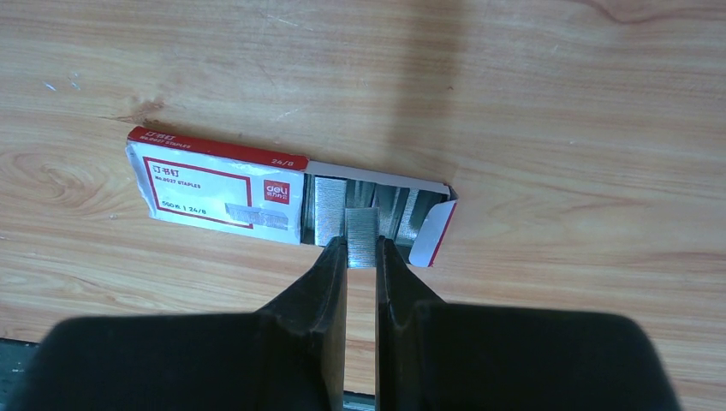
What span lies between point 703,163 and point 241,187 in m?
0.163

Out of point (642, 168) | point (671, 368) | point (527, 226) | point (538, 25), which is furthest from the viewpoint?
point (671, 368)

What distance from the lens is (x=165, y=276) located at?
0.666 feet

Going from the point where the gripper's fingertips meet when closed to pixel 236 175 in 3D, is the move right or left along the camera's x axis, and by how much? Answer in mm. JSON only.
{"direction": "left", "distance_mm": 40}

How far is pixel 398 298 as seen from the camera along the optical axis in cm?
8.6

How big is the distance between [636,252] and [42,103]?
0.247 meters

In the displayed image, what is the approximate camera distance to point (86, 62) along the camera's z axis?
0.130 meters

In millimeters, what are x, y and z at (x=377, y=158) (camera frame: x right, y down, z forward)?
(7, -17, 139)

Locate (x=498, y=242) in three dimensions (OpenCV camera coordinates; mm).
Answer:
(60, 17, 157)

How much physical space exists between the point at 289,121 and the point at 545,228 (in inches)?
4.34

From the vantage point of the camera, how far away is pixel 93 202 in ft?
0.571

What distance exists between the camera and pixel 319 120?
0.133m

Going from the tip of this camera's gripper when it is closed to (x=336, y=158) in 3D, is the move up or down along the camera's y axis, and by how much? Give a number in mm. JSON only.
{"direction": "up", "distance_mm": 35}

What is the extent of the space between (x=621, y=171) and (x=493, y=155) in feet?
0.150

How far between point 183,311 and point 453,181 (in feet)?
0.596

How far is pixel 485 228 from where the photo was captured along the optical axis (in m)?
0.153

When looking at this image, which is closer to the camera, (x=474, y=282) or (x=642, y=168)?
(x=642, y=168)

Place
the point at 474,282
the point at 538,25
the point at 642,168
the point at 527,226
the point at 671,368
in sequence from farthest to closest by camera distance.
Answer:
the point at 671,368 > the point at 474,282 > the point at 527,226 > the point at 642,168 > the point at 538,25

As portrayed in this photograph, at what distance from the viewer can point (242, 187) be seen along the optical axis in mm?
141

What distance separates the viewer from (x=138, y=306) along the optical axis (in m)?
0.226

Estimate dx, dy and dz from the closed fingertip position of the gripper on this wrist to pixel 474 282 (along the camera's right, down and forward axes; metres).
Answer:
(0.061, 0.020, 0.026)

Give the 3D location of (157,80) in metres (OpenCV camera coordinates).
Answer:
(-0.072, -0.044, 0.131)

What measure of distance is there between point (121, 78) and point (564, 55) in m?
0.150

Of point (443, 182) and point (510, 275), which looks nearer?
point (443, 182)

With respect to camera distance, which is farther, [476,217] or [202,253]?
[202,253]

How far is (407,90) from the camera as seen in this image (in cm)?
12.2

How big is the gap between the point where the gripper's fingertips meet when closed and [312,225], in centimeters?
1.6
